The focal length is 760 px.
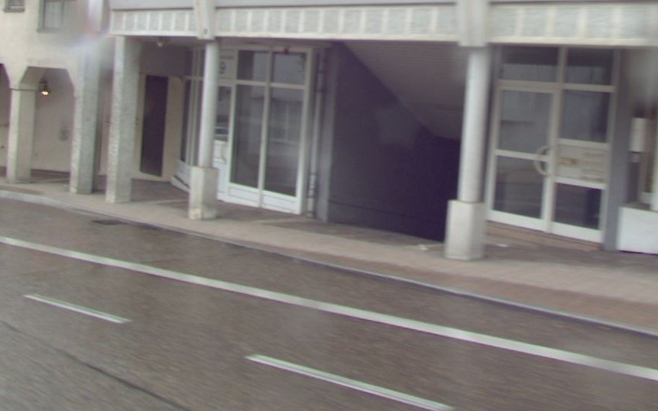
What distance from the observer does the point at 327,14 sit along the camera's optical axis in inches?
433

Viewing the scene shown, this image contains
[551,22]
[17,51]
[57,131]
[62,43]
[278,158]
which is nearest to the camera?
[551,22]

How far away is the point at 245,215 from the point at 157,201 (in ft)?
9.82

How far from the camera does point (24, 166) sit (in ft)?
68.2

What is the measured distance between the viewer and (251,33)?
40.1ft

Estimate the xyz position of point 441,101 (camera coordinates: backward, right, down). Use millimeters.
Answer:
(-14199, 2137, -1913)

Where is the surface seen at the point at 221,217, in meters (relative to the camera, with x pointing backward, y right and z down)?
(-13.41, -1.83, 0.18)

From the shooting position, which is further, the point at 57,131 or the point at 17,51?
the point at 57,131

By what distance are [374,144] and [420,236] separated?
205 cm

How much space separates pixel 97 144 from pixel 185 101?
2416 mm

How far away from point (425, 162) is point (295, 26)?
5.46 meters

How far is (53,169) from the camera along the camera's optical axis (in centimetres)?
2550

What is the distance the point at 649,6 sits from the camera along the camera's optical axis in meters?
7.70

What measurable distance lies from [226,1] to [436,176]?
6159 mm

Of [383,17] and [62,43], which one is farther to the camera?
[62,43]

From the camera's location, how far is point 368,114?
14404 millimetres

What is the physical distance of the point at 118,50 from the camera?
15.7m

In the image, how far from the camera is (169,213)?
1415cm

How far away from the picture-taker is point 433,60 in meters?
12.8

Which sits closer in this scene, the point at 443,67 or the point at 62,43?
the point at 443,67

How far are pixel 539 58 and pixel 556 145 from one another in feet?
7.14

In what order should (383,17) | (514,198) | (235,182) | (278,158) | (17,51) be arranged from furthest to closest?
(278,158)
(17,51)
(235,182)
(514,198)
(383,17)

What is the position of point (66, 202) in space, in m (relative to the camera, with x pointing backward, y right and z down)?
(-16.27, -5.41, -0.09)
